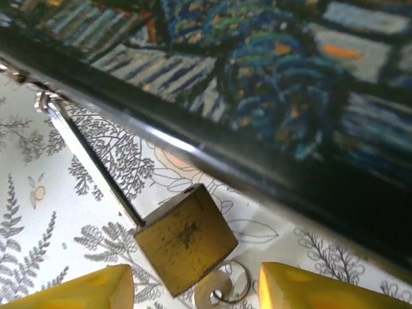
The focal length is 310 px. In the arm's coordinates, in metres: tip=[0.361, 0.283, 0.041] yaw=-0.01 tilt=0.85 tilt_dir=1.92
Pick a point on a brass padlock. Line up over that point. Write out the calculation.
Brass padlock: at (186, 247)
Going straight down, the gripper lands at: (199, 278)
Error right in the image ≈ -0.002 m
Error up in the image ≈ 0.009 m
Image right, in the arm's axes = (cos(yaw), sin(yaw)) = (cos(-0.01), sin(-0.01)) = (1.000, -0.010)
Image up, in the arm's axes = (-sin(yaw), cos(yaw)) = (0.010, 1.000)
Move = error right × image right + error up × image up = -0.002 × (1.000, -0.010) + 0.009 × (0.010, 1.000) = (-0.002, 0.009) m
New position = tip + move = (0.361, 0.283) + (-0.002, 0.009) = (0.359, 0.292) m
Distance to move = √((-0.002)² + 0.009²) = 0.009 m
Lined up to begin with (within 0.02 m)? 0.009 < 0.02, so yes
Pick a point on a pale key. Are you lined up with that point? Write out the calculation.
Pale key: at (214, 294)
Going straight down, the gripper lands at: (199, 278)
Error right in the image ≈ -0.003 m
Error up in the image ≈ -0.006 m
Image right, in the arm's axes = (cos(yaw), sin(yaw)) = (cos(-0.01), sin(-0.01)) = (1.000, -0.010)
Image up, in the arm's axes = (-sin(yaw), cos(yaw)) = (0.010, 1.000)
Move = error right × image right + error up × image up = -0.003 × (1.000, -0.010) + (-0.006) × (0.010, 1.000) = (-0.003, -0.006) m
New position = tip + move = (0.361, 0.283) + (-0.003, -0.006) = (0.358, 0.277) m
Distance to move = √((-0.003)² + (-0.006)²) = 0.007 m
Lined up (within 0.02 m)? 0.007 < 0.02, so yes
